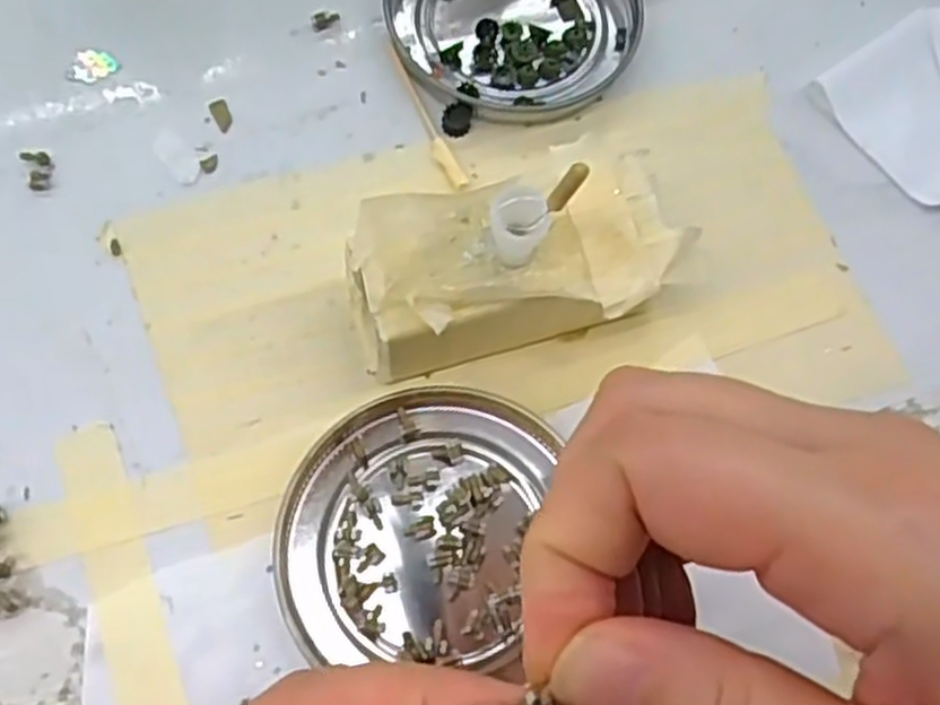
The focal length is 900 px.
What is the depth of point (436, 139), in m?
0.271
